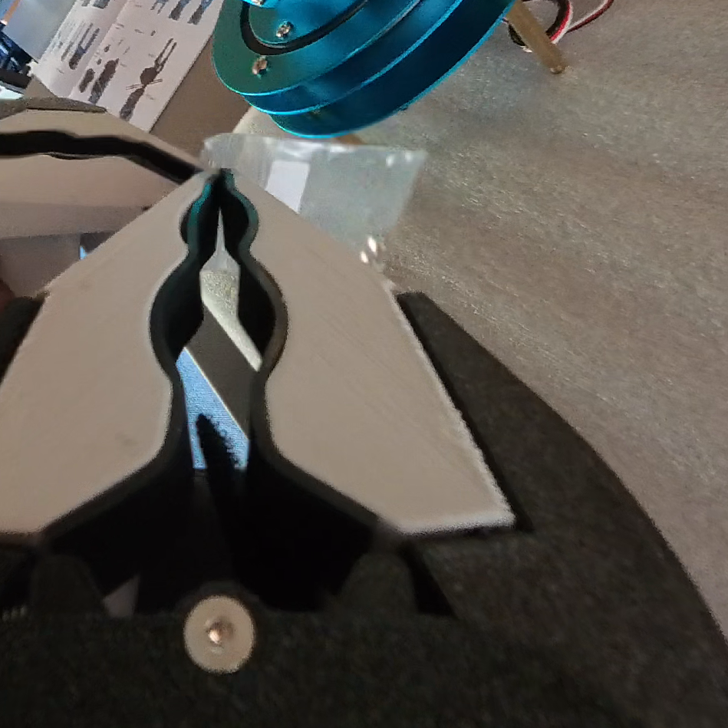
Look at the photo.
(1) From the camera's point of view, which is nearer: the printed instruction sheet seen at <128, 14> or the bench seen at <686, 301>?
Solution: bench
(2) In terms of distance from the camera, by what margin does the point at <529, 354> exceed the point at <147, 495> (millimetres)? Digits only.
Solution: 126
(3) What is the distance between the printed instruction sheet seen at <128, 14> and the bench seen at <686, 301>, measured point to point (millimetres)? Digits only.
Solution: 529
